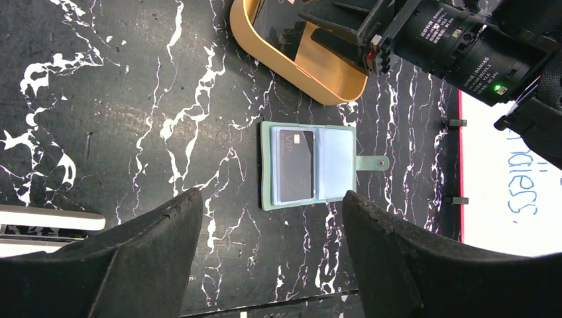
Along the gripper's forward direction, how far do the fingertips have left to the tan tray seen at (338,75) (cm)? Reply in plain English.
Along the tool axis, the tan tray seen at (338,75) sits beyond the tool tip by 26.6 cm.
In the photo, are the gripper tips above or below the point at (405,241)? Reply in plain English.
In the photo, the gripper tips are above the point at (405,241).
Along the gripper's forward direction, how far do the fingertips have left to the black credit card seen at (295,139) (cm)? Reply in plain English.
Along the tool axis, the black credit card seen at (295,139) sits beyond the tool tip by 16.5 cm.
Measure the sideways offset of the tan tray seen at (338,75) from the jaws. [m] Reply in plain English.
The sideways correction needed to align the end effector with the tan tray seen at (338,75) is 0.090 m right.
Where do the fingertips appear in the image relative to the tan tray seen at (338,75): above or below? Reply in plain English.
The fingertips appear below the tan tray seen at (338,75) in the image.
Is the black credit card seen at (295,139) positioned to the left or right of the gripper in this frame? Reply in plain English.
With the gripper as reference, the black credit card seen at (295,139) sits to the right.
